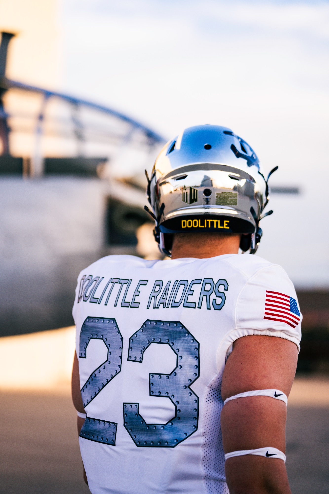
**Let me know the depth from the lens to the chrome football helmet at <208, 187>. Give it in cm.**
Estimated at 140.8 centimeters.

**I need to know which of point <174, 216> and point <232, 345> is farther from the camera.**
It's point <174, 216>.

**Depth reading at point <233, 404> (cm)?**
About 115.2 centimeters.

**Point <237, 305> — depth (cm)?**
Somewhere near 117.9 centimeters.

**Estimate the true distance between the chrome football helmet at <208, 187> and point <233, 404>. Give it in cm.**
It's about 44.4 centimeters.

